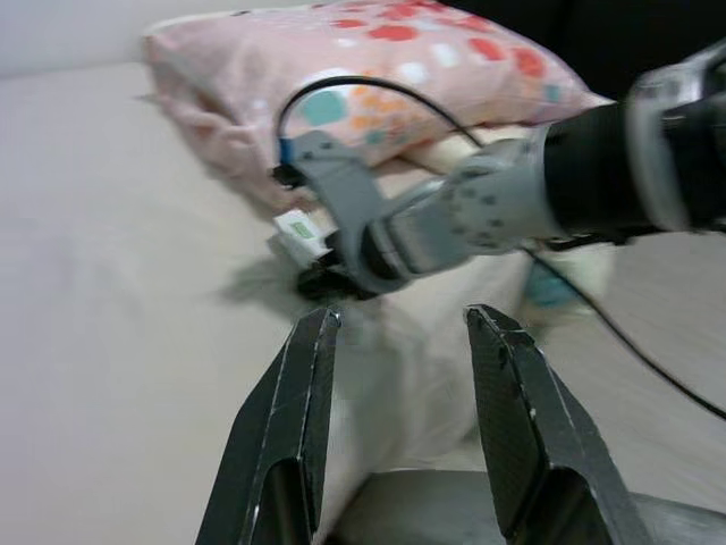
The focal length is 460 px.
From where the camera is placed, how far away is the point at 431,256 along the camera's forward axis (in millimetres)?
299

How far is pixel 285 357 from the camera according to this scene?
0.275 feet

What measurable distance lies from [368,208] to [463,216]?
0.092m

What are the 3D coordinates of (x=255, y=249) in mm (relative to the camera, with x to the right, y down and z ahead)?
(-104, -23, 439)

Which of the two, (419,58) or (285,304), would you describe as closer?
(285,304)

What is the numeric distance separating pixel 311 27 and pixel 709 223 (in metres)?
0.579

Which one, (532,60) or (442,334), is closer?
(442,334)

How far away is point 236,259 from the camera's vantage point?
1.404ft

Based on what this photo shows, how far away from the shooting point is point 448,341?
40.5 cm

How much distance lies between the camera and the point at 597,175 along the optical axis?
205 millimetres

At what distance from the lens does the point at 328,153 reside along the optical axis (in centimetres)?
34.7

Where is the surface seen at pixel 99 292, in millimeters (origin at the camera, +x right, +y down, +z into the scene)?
(-228, 16, 395)

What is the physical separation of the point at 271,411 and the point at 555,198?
0.194 m

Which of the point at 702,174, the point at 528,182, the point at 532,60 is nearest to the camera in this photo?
the point at 702,174

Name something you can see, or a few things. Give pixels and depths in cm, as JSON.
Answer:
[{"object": "pink spotted pillow", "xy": [380, 55], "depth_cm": 57.0}, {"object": "packet", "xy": [297, 226], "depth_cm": 43.3}]

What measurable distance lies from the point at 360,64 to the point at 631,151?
0.425 meters

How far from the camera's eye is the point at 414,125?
550 mm

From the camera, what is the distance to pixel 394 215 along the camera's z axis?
1.009 feet
